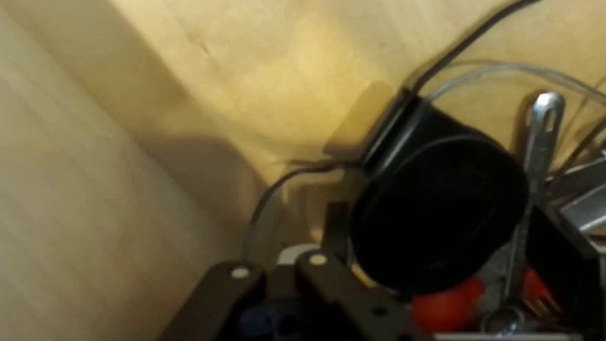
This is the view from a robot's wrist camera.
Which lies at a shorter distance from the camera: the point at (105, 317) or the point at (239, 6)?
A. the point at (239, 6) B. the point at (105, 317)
B
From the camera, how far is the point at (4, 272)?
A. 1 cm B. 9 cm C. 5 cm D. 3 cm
B
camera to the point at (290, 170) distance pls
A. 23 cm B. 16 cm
B
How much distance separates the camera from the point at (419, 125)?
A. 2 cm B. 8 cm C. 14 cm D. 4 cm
C
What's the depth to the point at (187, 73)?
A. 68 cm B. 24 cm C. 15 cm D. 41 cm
C
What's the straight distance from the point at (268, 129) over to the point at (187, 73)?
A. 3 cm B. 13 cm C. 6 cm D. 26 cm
A
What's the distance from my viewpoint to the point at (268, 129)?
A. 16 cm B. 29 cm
A
